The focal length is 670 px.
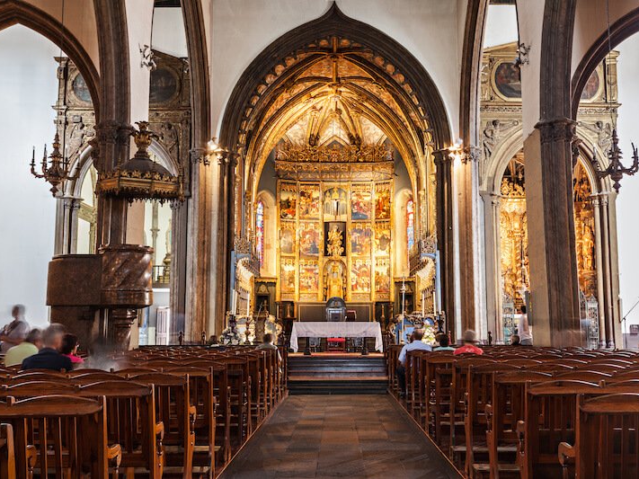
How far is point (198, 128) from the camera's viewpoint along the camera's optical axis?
17.4m

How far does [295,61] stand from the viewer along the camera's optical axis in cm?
1965

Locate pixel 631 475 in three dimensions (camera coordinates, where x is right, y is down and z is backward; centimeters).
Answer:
(156, 118, -330)

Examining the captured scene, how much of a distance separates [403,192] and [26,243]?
15.7 metres

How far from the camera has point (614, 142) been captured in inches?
386

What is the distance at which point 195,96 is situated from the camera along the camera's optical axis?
678 inches

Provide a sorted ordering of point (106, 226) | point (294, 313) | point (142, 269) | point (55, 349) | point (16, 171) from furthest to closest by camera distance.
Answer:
1. point (294, 313)
2. point (16, 171)
3. point (106, 226)
4. point (142, 269)
5. point (55, 349)

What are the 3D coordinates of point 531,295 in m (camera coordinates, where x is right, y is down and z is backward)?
(3.45, 0.91, -10.75)

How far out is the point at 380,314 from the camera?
26.9 metres

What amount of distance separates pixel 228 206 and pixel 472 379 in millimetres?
13757

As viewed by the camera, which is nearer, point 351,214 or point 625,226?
point 625,226

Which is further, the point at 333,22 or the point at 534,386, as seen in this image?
the point at 333,22

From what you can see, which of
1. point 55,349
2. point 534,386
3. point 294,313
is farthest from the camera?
point 294,313

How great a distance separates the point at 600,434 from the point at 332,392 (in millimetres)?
10222

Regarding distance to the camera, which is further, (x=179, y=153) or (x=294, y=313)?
(x=294, y=313)

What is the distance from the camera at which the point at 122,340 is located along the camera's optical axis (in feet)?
27.3

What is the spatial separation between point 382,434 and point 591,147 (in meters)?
12.6

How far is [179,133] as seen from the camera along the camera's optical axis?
18.1 metres

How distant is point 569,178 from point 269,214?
62.3ft

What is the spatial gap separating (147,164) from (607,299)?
13.0 m

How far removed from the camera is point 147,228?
2293cm

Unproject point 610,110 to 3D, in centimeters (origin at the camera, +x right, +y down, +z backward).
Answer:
(763, -339, -1729)

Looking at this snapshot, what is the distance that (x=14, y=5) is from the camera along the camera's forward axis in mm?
11778
